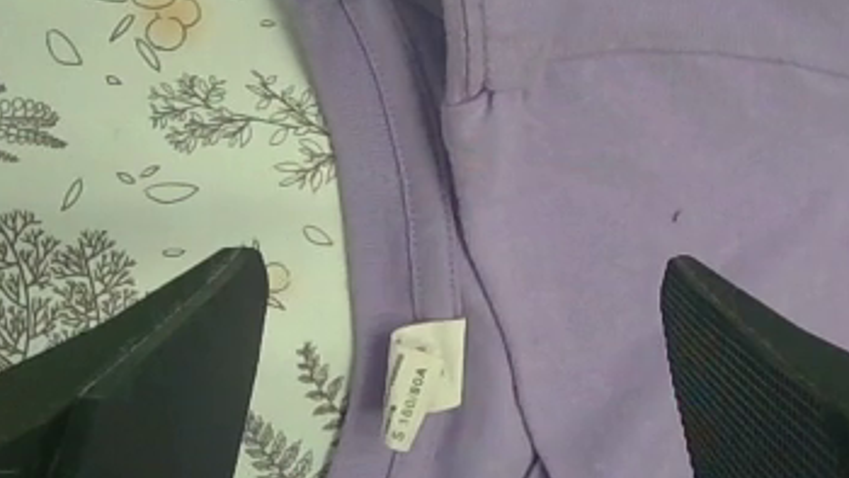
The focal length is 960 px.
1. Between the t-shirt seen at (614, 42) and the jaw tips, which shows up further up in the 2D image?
The t-shirt seen at (614, 42)
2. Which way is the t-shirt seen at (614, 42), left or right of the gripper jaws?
Right
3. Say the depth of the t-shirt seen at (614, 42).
About 251 mm
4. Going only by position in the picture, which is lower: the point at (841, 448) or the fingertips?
The point at (841, 448)
